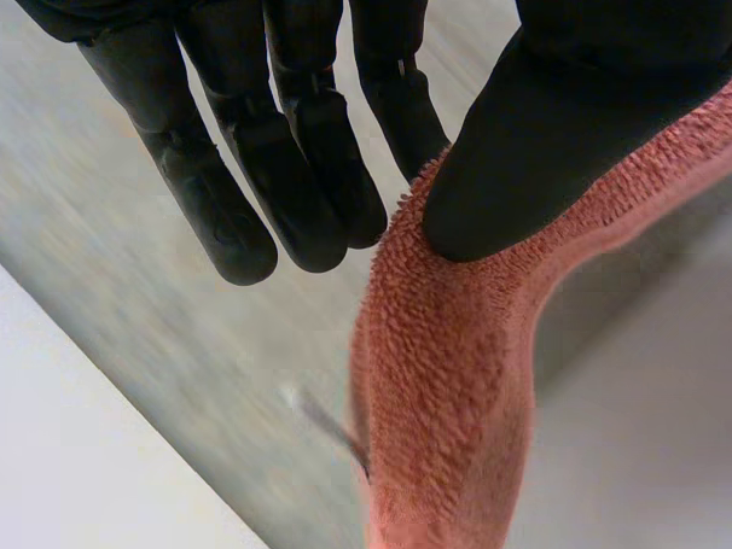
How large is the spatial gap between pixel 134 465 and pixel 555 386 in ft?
1.648

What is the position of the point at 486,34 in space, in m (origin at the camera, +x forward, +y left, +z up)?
(0.579, -0.148, 0.295)

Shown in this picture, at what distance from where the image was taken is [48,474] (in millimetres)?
521

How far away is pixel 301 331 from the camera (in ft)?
1.888

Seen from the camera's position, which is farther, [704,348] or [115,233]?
[115,233]

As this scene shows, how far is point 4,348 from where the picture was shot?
0.556 meters

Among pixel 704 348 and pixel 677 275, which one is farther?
pixel 677 275

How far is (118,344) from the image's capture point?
1.911 feet

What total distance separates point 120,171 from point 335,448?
43.1 cm

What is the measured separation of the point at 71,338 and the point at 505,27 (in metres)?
0.659

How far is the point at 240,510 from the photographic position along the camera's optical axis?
0.573m

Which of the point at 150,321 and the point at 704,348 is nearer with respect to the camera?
the point at 704,348

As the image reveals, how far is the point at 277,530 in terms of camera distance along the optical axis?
22.48 inches

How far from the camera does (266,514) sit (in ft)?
1.876

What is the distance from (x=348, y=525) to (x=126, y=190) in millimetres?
493

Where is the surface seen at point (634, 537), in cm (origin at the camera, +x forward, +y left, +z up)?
(35.6, -20.6, -20.2)

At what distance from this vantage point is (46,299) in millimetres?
589

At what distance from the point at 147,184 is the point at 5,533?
413mm

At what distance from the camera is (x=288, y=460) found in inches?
22.55

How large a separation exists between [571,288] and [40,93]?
2.302 feet

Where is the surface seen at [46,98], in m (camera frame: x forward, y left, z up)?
(0.594, 0.401, 0.221)
